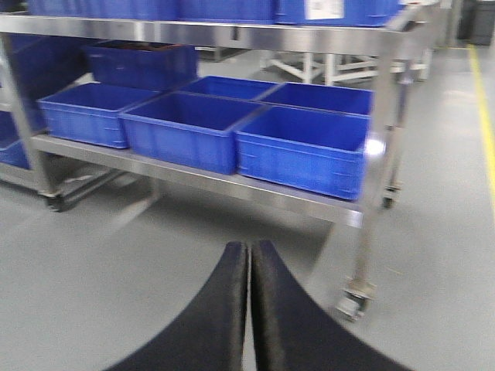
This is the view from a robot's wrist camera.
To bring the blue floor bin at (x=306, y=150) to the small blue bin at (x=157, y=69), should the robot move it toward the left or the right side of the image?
left
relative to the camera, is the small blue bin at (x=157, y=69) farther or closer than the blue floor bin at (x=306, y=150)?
farther
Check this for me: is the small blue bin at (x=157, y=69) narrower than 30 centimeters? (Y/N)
Y
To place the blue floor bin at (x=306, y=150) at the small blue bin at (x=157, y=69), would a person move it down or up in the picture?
up
